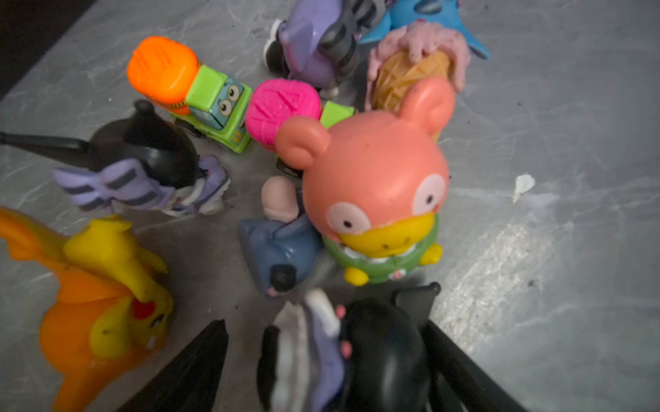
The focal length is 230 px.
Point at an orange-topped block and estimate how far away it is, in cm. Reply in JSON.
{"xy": [163, 65], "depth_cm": 9.6}
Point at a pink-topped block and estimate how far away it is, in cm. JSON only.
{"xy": [283, 99], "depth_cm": 8.7}
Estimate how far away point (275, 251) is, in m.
0.082
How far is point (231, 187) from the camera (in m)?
0.121
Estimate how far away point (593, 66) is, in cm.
10.8
